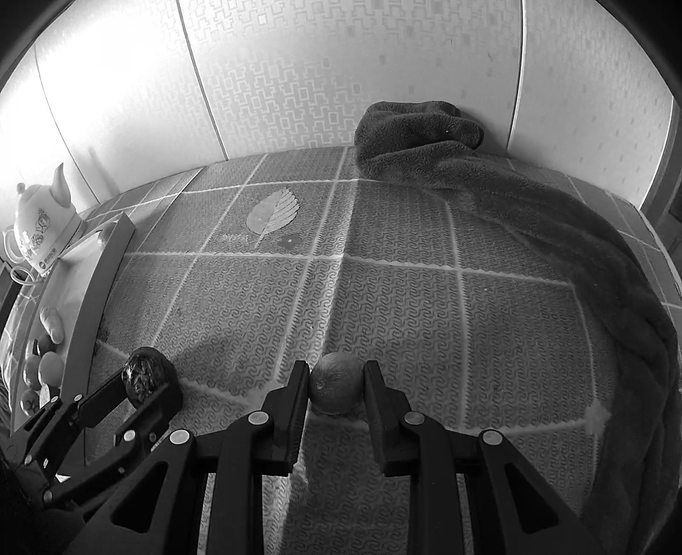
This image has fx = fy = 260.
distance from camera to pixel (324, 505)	9.6 centimeters
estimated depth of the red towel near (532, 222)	14.4 centimeters
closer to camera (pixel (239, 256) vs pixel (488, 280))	pixel (488, 280)
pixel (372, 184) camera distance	22.8 centimeters
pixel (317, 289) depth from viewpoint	16.7 centimeters
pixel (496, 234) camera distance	17.7 centimeters
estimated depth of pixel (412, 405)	11.9 centimeters
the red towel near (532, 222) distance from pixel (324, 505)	21.8 centimeters
